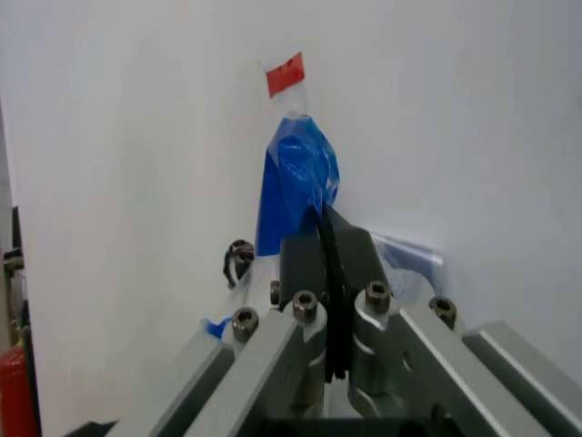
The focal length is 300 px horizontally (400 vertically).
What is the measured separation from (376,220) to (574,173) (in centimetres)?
15.7

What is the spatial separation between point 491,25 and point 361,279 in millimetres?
259

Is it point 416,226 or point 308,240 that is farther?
point 416,226

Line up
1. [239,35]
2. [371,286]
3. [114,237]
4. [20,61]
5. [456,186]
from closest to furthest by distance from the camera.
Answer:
[371,286] < [456,186] < [239,35] < [114,237] < [20,61]

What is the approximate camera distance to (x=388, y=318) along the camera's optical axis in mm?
83

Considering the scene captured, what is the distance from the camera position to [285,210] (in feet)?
0.454

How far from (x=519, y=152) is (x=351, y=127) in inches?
5.88

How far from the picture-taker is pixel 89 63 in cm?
55.8

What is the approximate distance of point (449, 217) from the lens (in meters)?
0.274

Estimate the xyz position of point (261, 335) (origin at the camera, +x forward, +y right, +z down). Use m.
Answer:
(0.074, -0.007, 0.022)

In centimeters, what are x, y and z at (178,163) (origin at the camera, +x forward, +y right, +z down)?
(45.1, -16.7, -6.5)

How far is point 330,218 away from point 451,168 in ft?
0.663

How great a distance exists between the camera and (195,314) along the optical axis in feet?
1.454

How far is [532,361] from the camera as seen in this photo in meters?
0.063

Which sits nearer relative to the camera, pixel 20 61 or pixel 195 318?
pixel 195 318

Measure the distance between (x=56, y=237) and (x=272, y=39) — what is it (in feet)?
1.992

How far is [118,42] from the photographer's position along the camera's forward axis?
1.680 ft

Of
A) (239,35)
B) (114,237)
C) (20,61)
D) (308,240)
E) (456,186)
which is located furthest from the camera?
(20,61)

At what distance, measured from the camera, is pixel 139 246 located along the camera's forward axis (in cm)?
50.6

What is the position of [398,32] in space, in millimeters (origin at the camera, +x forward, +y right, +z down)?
(290, 110, -139)

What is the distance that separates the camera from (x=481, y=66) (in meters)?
0.258

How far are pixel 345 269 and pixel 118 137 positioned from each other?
1.788 ft

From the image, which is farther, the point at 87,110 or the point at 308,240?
the point at 87,110
